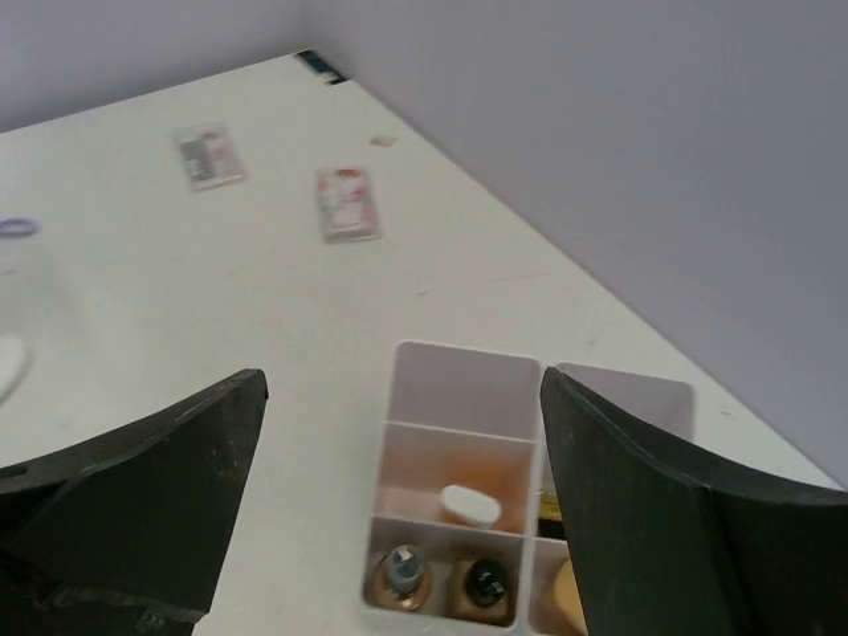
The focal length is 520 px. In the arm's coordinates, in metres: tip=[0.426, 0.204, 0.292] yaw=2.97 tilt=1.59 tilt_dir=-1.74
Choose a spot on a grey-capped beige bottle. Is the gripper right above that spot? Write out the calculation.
Grey-capped beige bottle: at (402, 582)
Going straight down, the gripper lands at: (383, 562)
Offset right in the picture ≈ 0.011 m
Offset up in the picture ≈ -0.010 m
Picture right, in the arm's axes = (cos(yaw), sin(yaw)) = (cos(2.97), sin(2.97)) = (-0.985, 0.171)
Picture up, in the arm's axes = (-sin(yaw), cos(yaw)) = (-0.171, -0.985)
Move = offset right × picture right + offset up × picture up = 0.011 × (-0.985, 0.171) + (-0.010) × (-0.171, -0.985) = (-0.009, 0.012) m
Goal = tip + move = (0.426, 0.204) + (-0.009, 0.012) = (0.417, 0.216) m
Length of the move = √((-0.009)² + 0.012²) = 0.015 m
Lined up (within 0.02 m)? 0.015 < 0.02, so yes
